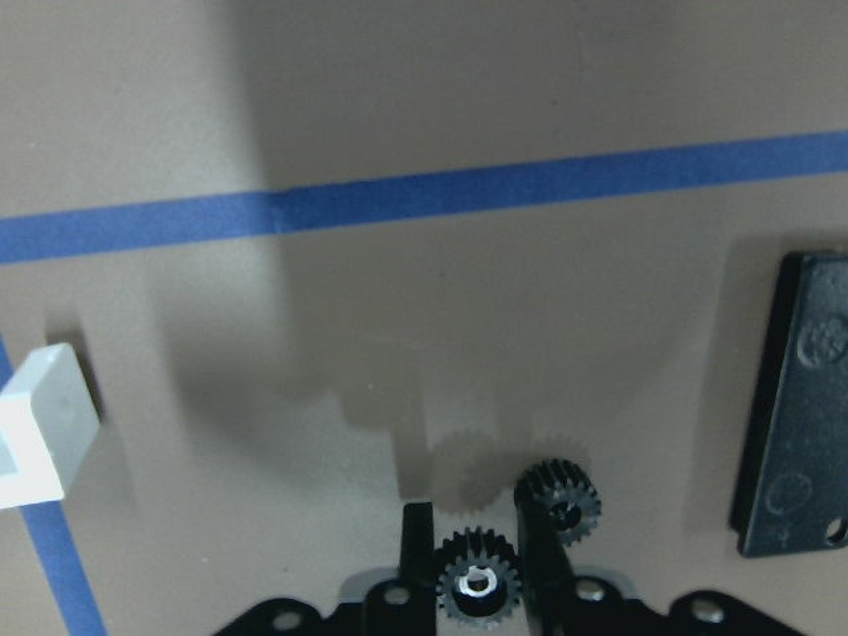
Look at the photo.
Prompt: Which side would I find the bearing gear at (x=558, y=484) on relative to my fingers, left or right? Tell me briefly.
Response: Relative to the end effector, the bearing gear at (x=558, y=484) falls on the right.

